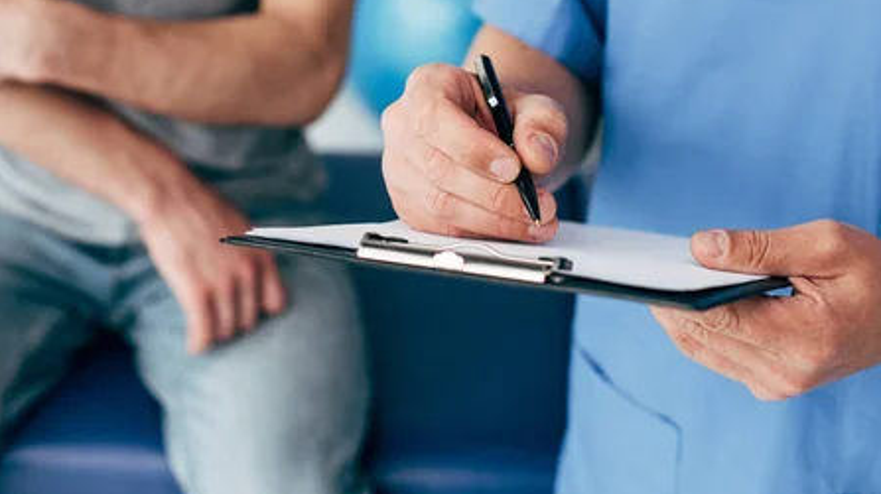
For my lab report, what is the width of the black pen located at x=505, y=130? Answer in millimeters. 10 millimeters
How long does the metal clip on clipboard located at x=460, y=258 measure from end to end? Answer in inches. 3.9 inches
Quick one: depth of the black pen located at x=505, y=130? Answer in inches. 40.4 inches
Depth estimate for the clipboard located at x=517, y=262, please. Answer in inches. 35.6 inches
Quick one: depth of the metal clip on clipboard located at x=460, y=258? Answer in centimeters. 91.8 centimeters
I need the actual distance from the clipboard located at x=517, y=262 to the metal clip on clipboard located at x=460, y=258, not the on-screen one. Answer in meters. 0.030 meters
